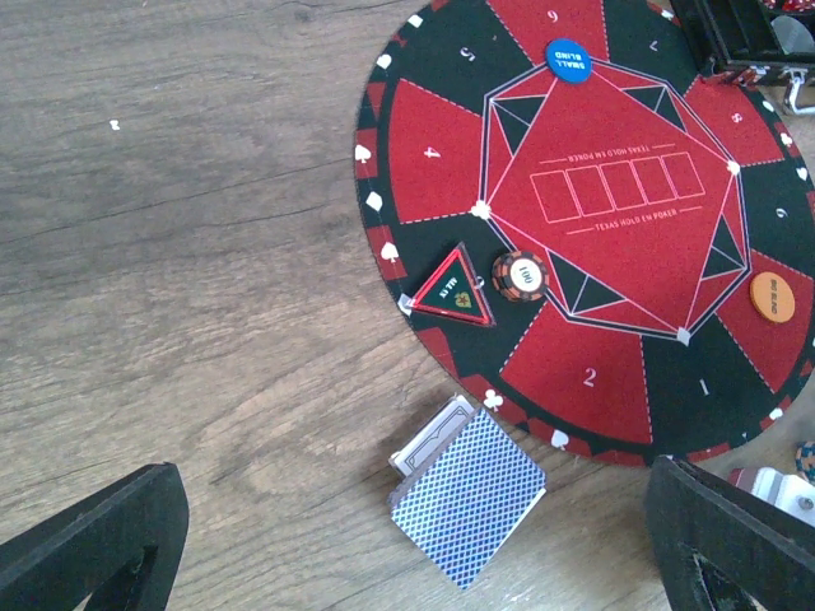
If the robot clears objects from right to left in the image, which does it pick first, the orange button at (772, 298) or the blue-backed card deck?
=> the orange button
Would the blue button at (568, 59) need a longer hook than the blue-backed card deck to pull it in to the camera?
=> yes
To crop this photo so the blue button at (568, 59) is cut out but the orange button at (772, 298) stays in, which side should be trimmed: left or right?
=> left
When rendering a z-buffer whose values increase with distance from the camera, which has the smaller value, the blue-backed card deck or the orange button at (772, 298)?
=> the blue-backed card deck
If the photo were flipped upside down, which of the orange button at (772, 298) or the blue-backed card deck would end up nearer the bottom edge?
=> the orange button
